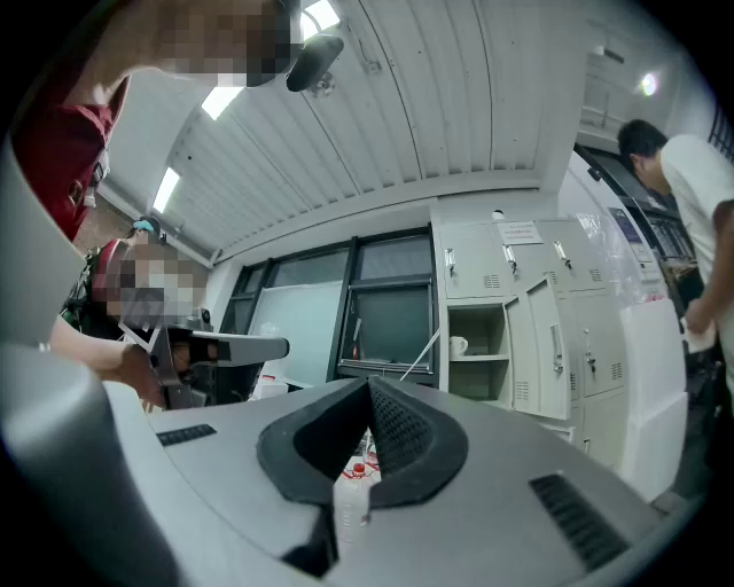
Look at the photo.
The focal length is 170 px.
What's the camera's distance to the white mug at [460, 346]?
approximately 68.3 cm
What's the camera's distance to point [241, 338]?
approximately 14.8 cm
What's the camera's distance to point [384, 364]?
approximately 141.7 cm
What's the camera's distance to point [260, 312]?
approximately 249.5 cm
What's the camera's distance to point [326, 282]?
approximately 217.2 cm
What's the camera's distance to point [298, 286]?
approximately 235.9 cm
